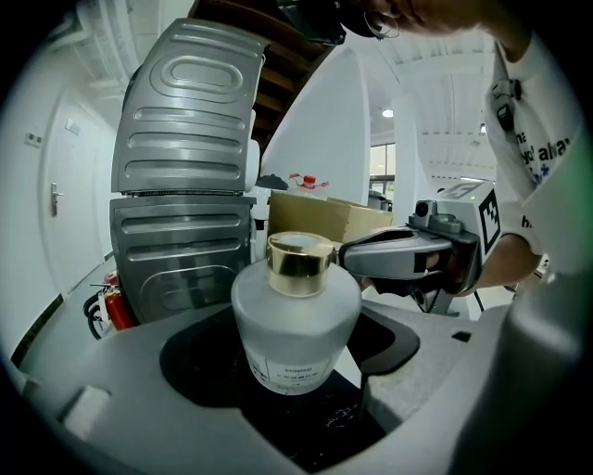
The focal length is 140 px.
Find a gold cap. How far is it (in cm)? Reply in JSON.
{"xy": [299, 258], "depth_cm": 5.2}
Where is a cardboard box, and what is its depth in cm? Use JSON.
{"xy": [343, 222], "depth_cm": 48.0}
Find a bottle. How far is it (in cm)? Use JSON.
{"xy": [297, 304], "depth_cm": 5.4}
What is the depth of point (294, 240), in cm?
6.1
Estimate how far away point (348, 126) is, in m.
0.925
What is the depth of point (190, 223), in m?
0.401
